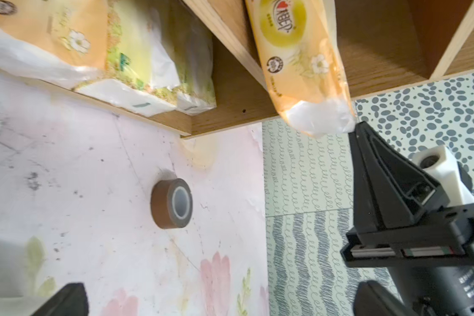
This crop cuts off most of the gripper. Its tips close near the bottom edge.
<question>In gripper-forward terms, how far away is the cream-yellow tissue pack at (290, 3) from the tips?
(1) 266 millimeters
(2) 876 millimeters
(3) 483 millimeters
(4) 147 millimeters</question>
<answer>4</answer>
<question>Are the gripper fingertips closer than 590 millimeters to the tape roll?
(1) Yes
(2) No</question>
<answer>1</answer>
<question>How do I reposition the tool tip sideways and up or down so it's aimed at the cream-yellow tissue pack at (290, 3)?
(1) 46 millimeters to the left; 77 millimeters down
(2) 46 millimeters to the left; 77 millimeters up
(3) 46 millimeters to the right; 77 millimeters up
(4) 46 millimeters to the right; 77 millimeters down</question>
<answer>3</answer>
